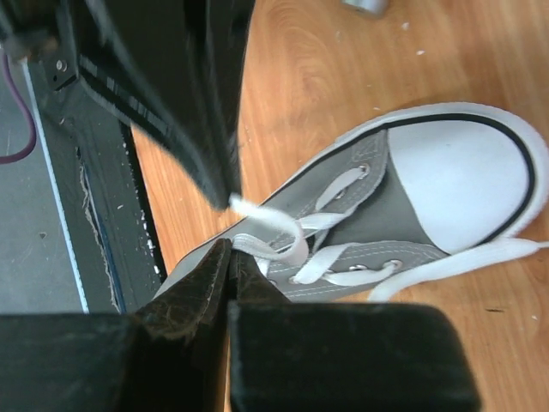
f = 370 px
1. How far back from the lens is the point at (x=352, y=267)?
Approximately 18.9 centimeters.
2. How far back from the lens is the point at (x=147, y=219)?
Approximately 33.4 centimeters.
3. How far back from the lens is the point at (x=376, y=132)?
Approximately 20.0 centimeters.
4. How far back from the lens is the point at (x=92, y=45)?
Approximately 11.3 centimeters.
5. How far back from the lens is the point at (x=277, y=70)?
Approximately 25.5 centimeters.
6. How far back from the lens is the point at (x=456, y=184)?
Approximately 17.5 centimeters.
